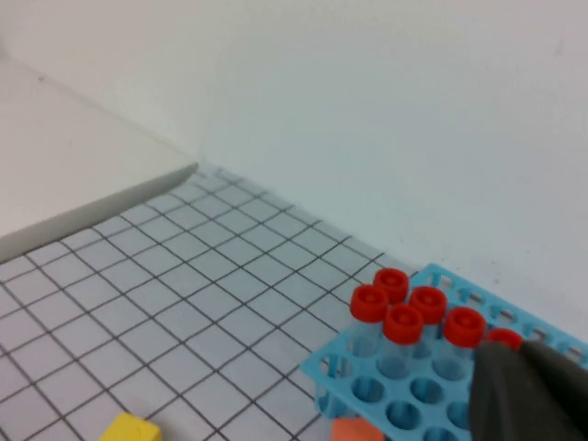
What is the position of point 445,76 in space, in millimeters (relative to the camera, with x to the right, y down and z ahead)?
(143, -137, 506)

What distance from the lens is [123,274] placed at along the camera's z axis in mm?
589

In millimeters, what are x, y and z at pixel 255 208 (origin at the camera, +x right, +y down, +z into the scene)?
(-40, -25, 709)

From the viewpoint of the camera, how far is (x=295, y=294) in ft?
1.90

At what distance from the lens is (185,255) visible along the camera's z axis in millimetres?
620

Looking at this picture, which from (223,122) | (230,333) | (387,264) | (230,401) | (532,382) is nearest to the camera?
(532,382)

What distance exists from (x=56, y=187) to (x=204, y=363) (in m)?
0.37

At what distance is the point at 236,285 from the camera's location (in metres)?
0.58

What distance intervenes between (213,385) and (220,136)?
39.8 cm

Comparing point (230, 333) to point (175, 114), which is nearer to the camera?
point (230, 333)

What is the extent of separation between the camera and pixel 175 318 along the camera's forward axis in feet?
1.77

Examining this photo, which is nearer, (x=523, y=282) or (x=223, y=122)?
(x=523, y=282)

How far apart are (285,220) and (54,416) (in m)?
0.35

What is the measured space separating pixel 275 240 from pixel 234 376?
212 millimetres

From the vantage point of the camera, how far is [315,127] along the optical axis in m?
0.64

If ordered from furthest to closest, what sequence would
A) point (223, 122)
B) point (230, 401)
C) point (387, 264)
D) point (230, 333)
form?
point (223, 122), point (387, 264), point (230, 333), point (230, 401)

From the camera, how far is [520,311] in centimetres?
51.4

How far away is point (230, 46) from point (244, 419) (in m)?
0.45

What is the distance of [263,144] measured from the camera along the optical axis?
715 millimetres

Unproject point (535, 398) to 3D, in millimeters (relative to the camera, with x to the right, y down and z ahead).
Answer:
(39, 27, 87)

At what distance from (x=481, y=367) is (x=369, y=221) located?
542 millimetres

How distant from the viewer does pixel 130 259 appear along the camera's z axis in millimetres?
608

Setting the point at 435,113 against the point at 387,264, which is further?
the point at 387,264
